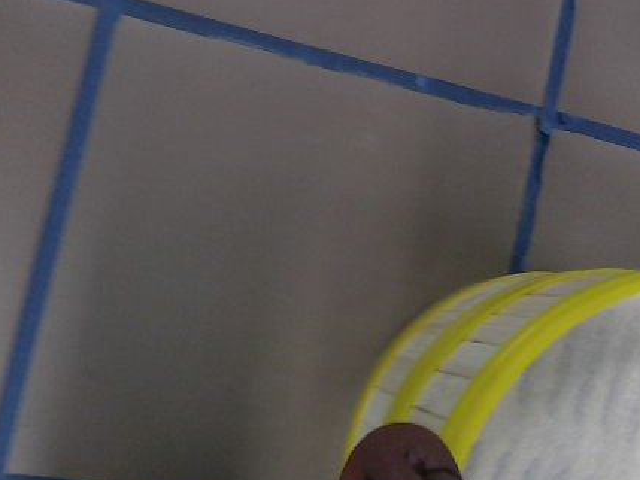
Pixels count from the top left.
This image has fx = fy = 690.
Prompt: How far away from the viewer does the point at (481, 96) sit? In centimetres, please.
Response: roughly 39.4 centimetres

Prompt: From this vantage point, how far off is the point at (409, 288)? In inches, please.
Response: roughly 14.8 inches

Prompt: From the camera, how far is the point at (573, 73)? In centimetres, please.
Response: roughly 40.7 centimetres

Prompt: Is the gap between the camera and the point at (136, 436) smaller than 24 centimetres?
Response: no

